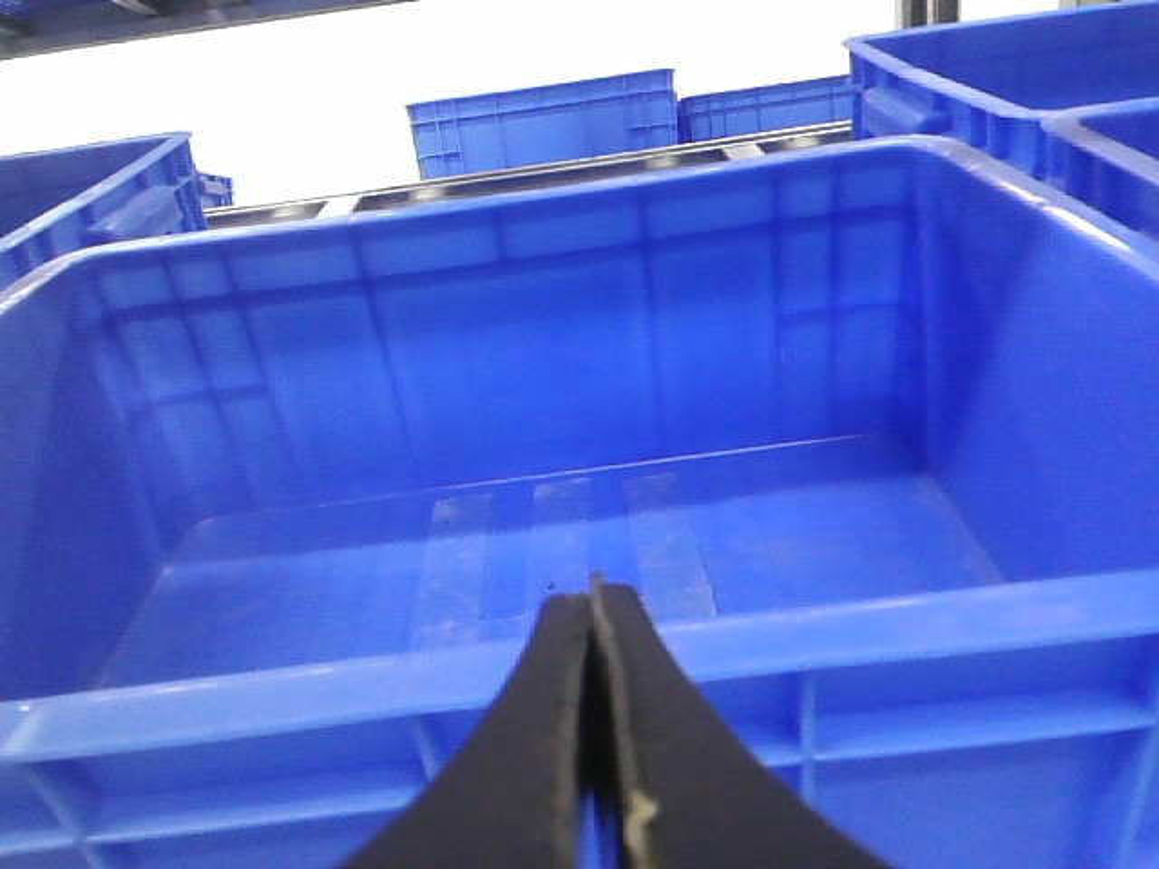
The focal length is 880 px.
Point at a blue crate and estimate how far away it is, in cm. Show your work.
Location: (622, 113)
Endpoints: (416, 142), (676, 106)
Span in the image = √((676 - 416)² + (142 - 106)²) = 262 px
Real span ≈ 39.2 cm
Depth = focal length × real span / span in the image = 880 × 39.2 / 262 = 131.7 cm
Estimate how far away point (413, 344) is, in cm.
44.9
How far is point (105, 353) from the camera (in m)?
0.43
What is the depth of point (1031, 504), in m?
0.35
